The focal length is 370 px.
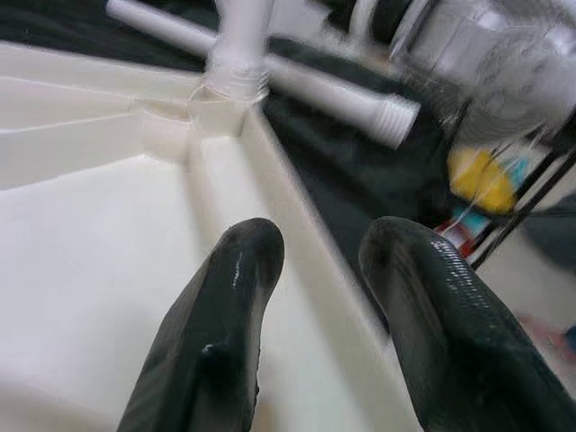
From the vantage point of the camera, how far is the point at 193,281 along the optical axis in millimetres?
72

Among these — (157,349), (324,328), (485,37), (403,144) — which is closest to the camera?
(157,349)

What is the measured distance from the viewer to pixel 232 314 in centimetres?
6.2

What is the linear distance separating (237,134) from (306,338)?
0.189m

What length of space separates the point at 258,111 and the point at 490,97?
0.181 meters

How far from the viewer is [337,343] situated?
16.1 centimetres

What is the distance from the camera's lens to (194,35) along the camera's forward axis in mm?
392

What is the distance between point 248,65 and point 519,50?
0.624ft

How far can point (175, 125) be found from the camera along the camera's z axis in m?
0.239

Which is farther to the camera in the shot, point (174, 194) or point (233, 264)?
point (174, 194)

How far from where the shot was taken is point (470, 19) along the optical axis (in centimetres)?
22.8

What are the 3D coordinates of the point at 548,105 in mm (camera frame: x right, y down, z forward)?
(161, -68, 227)

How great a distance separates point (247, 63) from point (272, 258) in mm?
246

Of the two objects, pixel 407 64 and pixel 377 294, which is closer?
pixel 377 294

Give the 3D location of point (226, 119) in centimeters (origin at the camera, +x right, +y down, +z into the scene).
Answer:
(-5.1, -7.4, 28.6)

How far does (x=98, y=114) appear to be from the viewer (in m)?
0.234

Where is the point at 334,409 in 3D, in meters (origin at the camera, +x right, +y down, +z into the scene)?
(0.017, 0.076, 0.140)

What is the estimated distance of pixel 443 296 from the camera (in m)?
0.063

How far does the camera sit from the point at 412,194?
31.9 cm

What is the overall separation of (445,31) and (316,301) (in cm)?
19.5

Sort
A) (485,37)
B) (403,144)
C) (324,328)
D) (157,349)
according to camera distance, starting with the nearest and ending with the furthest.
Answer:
1. (157,349)
2. (324,328)
3. (485,37)
4. (403,144)

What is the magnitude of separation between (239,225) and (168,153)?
6.90 inches

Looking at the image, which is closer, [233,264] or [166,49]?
[233,264]
